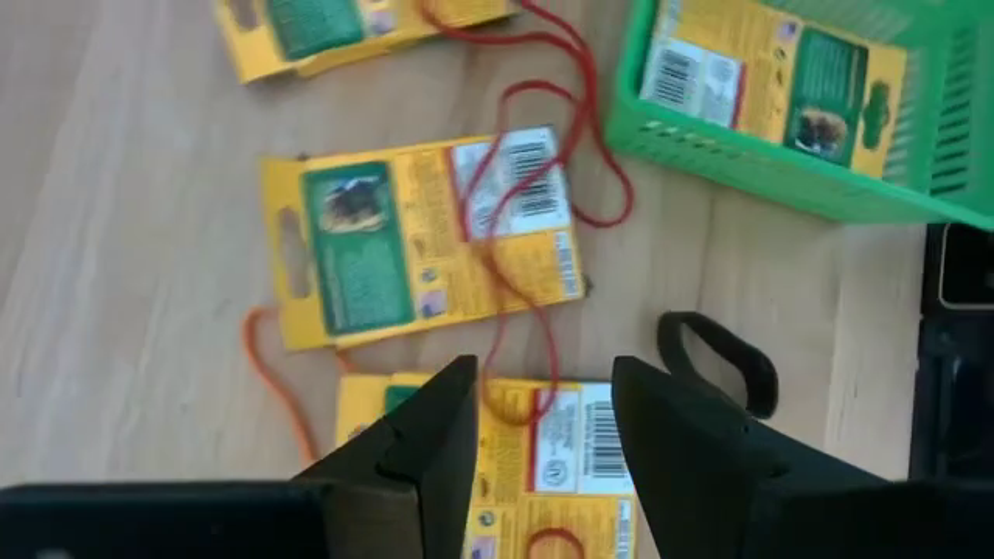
So, the yellow crayon box at (513,443) or the black clip at (715,357), which would you say is farther from the gripper's fingertips?
a. the black clip
b. the yellow crayon box
Answer: a. the black clip
Compared with the yellow crayon box at (513,443), is the green basket at (746,162) on the right or the left in the picture?
a. left
b. right
Answer: b. right
Approaching the green basket at (746,162): gripper down or up in the image?
a. up
b. down
Answer: a. up
Looking at this image, if the gripper moves 71mm forward, will the fingertips travel beyond the green basket at (746,162)?
a. No
b. Yes
Answer: a. No
